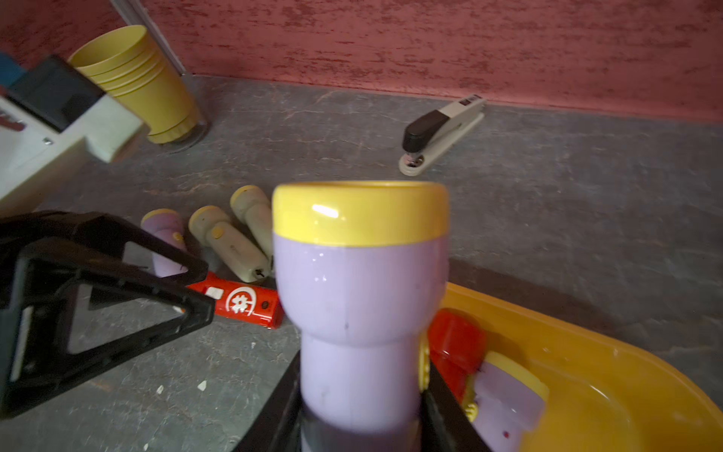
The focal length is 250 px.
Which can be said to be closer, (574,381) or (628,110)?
(574,381)

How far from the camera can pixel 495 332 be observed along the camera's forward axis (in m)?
0.221

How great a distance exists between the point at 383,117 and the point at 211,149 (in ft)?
1.036

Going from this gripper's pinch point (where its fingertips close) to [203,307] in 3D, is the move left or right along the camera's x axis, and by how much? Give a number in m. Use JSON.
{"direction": "left", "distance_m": 0.090}

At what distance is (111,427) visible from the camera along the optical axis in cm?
25.4

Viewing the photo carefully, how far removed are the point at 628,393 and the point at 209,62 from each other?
2.780ft

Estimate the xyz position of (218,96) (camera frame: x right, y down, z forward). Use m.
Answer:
(-0.301, -0.254, 0.553)

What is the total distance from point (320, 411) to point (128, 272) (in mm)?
120

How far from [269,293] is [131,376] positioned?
17.7cm

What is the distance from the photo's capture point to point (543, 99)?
1.293 feet

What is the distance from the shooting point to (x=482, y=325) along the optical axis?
0.224m

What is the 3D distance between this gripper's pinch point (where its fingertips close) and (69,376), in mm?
131

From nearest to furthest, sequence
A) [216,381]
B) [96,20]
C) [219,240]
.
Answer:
1. [216,381]
2. [219,240]
3. [96,20]

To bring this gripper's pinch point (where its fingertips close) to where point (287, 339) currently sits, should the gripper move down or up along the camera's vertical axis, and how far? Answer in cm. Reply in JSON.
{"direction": "down", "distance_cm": 6.6}

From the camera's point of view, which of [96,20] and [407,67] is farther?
[96,20]

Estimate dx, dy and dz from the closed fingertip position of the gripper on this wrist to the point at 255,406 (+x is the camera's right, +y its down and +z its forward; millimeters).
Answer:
(-98, 115, 148)

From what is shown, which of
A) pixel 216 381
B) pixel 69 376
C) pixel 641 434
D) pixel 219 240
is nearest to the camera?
pixel 69 376

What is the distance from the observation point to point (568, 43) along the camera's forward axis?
13.07 inches

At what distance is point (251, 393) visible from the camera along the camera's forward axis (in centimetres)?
24.9

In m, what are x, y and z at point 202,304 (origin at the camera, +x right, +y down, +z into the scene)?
(-0.089, 0.045, 0.147)

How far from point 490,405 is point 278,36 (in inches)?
23.75

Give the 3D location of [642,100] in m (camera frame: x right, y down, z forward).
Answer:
(0.395, -0.157, 0.349)

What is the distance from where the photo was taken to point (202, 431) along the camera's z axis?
0.786 ft

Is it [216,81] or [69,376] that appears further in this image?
[216,81]

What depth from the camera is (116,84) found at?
362 mm

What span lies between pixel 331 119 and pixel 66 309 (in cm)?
40.3

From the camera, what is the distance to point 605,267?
25.3cm
